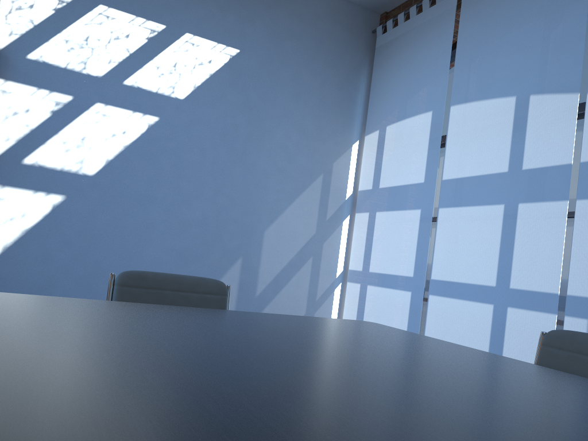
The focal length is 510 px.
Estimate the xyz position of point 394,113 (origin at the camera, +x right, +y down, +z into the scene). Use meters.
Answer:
(1.03, -1.29, 5.19)

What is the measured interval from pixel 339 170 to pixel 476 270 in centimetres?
212

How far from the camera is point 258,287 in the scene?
17.0 ft

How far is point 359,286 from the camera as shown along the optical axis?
210 inches

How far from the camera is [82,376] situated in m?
0.81

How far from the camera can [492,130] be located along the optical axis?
402cm

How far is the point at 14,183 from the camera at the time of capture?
13.7 ft

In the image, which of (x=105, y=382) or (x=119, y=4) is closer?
(x=105, y=382)

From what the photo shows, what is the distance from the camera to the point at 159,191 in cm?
470

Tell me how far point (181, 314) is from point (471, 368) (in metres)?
0.96

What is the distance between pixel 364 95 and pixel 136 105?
2.52 meters

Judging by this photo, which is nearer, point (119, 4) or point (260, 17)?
point (119, 4)

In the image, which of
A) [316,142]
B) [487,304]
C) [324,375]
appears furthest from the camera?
[316,142]

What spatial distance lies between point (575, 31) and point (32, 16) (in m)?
4.17

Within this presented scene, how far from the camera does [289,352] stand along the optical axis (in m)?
1.28

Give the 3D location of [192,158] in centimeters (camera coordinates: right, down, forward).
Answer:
(-97, -78, 483)

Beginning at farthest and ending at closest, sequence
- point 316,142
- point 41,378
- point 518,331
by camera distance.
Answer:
point 316,142, point 518,331, point 41,378

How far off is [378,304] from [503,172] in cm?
178

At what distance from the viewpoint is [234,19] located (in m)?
5.01

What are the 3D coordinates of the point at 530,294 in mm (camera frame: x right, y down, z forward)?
(1637, 373, 3516)

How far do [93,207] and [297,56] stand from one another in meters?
2.58

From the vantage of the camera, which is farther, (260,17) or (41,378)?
(260,17)

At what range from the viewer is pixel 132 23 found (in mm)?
4565
